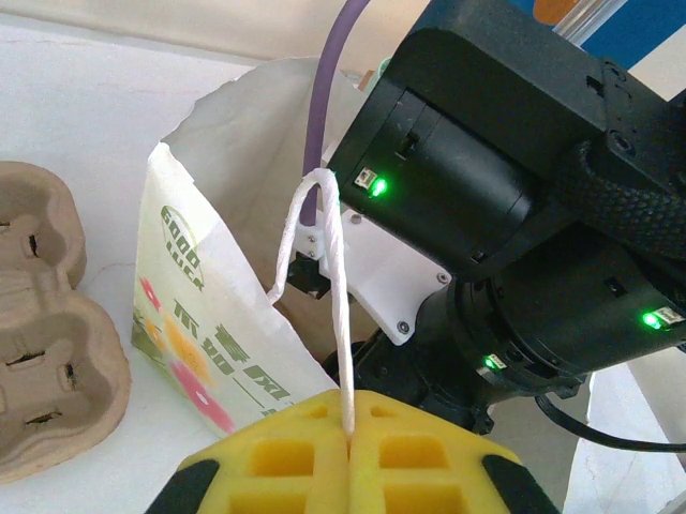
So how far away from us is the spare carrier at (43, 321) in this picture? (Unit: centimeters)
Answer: 27.8 centimeters.
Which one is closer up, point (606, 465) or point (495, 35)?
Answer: Point (495, 35).
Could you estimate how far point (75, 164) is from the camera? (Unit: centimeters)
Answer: 40.7 centimeters.
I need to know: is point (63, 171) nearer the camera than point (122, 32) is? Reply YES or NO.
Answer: YES.
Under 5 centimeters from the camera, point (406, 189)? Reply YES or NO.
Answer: NO.
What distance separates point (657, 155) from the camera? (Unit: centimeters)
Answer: 10.2 centimeters.
